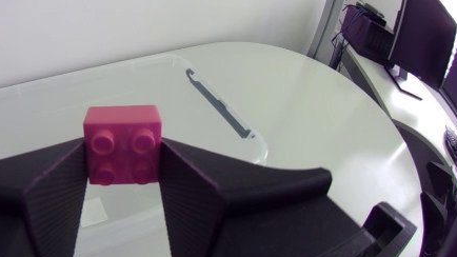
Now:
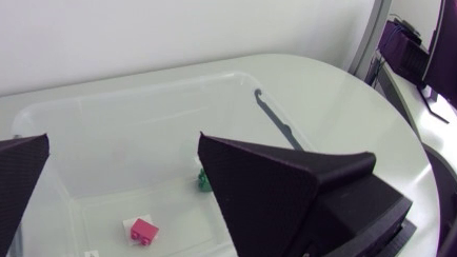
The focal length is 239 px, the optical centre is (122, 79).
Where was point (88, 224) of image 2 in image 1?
hidden
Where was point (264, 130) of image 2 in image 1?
[199, 105]
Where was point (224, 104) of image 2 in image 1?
[159, 86]
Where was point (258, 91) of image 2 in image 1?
[189, 71]
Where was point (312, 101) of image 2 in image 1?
[266, 84]
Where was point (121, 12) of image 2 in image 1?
[68, 9]
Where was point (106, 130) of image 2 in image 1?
[46, 114]
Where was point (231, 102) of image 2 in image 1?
[165, 84]
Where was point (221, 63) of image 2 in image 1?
[172, 53]
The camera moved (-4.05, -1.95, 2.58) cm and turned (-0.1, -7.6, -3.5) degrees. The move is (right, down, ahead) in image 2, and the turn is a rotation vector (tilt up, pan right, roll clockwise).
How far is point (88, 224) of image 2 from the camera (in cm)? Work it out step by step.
Same point in image 1: hidden, so can't triangulate
Depth by eye ≈ 29.2 cm
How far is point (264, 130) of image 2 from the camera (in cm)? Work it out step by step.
Same point in image 1: (199, 105)
Lens distortion: too large to triangulate
Depth by eye ≈ 25.0 cm
